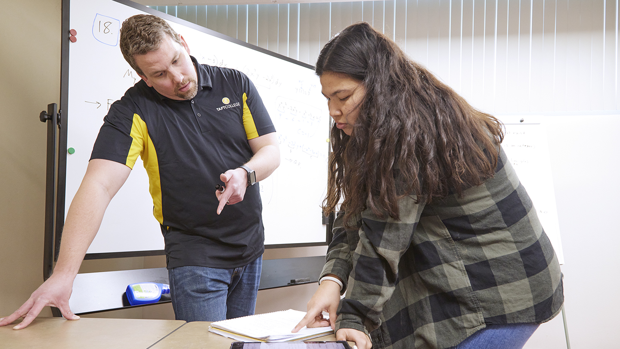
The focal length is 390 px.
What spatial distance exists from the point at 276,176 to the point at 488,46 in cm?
166

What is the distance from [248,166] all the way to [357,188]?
49 cm

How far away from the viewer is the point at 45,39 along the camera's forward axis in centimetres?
195

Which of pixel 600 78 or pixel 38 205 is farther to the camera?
pixel 600 78

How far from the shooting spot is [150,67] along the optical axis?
118 centimetres

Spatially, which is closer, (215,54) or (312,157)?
(215,54)

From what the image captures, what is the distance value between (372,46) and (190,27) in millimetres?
1321

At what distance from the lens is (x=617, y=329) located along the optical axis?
242cm

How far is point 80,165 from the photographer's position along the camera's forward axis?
1.55 m

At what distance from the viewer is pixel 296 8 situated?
2725mm

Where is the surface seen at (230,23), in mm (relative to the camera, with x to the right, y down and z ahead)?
(-556, -1059, 2729)

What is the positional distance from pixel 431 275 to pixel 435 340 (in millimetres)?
122

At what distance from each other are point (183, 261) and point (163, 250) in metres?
0.65

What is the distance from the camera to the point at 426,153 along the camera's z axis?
73 centimetres

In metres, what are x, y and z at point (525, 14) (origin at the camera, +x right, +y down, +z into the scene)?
(1.42, -1.05, 2.56)

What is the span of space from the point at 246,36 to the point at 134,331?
228 cm

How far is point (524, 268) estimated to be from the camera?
740 mm

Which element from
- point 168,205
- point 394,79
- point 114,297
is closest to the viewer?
point 394,79

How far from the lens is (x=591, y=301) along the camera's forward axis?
96.3 inches

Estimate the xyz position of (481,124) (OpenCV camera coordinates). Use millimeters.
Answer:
(353, -103, 801)

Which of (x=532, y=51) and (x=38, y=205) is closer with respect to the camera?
(x=38, y=205)

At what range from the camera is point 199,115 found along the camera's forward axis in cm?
129

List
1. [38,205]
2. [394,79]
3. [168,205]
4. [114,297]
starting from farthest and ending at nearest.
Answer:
[38,205]
[114,297]
[168,205]
[394,79]
